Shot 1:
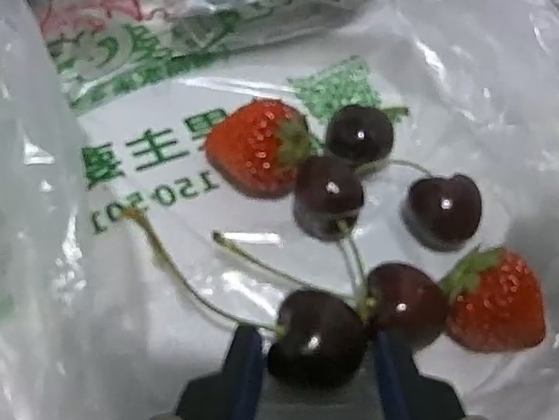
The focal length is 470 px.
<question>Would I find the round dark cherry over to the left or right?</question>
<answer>right</answer>
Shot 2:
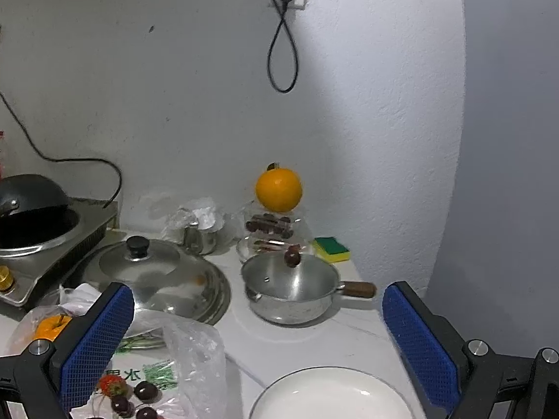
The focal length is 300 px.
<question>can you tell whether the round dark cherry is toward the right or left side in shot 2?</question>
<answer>left</answer>
